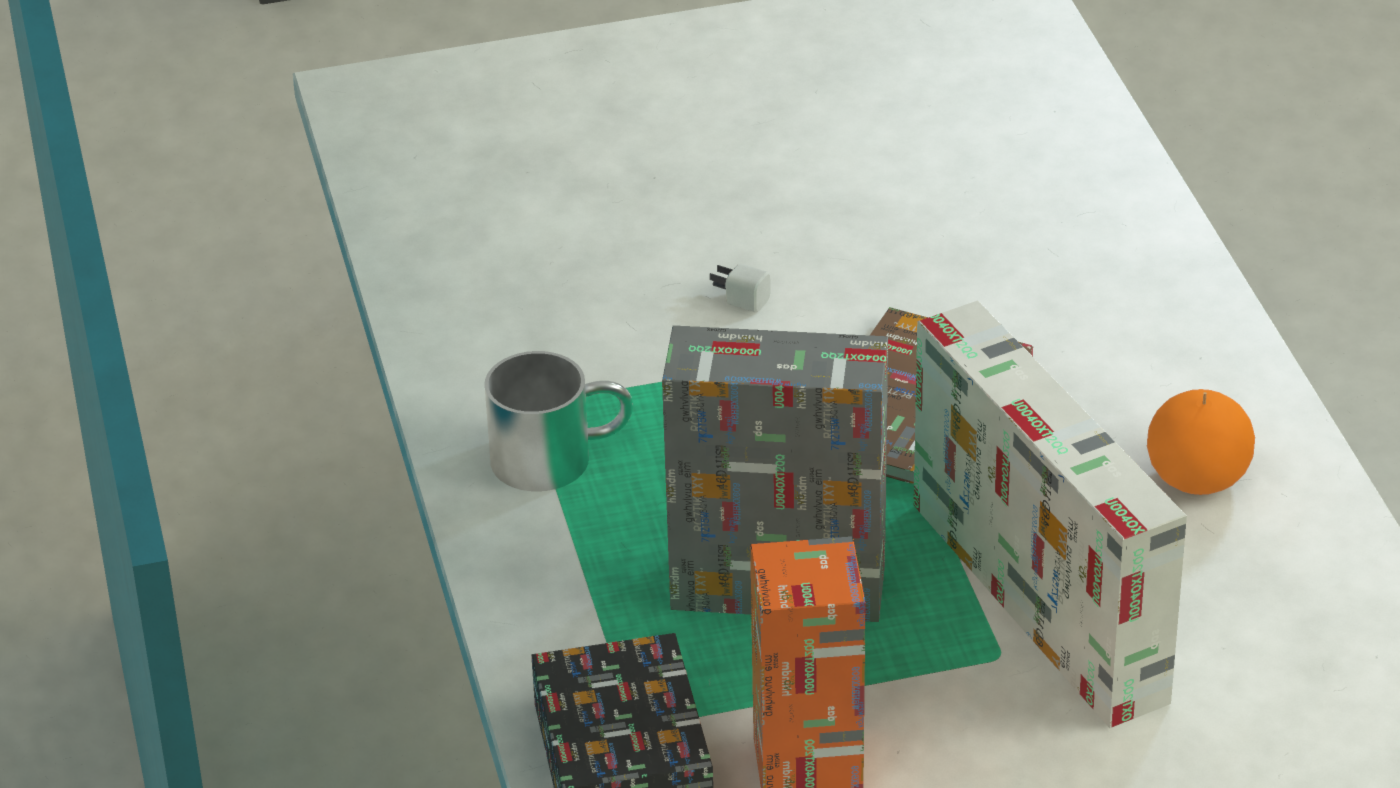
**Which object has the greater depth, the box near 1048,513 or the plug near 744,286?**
the plug

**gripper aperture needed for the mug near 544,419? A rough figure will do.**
0.1 m

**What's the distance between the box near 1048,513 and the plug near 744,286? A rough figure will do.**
0.5 m

